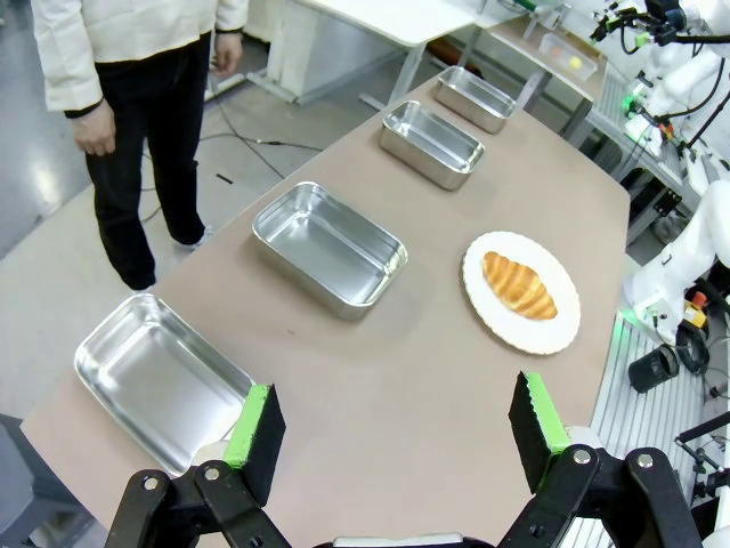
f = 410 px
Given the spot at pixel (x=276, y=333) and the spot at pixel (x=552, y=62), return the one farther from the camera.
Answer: the spot at pixel (x=552, y=62)
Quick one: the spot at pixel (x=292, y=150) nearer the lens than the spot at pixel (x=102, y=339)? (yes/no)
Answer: no
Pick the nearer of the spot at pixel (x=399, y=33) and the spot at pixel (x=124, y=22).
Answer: the spot at pixel (x=124, y=22)
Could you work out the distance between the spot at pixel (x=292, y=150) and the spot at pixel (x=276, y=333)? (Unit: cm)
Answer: 163.0 centimeters
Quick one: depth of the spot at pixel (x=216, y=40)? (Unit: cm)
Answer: 85.9 centimeters
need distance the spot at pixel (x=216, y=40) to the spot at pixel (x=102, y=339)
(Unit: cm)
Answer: 81.6 centimeters
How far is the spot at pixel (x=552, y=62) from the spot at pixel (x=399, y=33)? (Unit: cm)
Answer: 106.8 centimeters
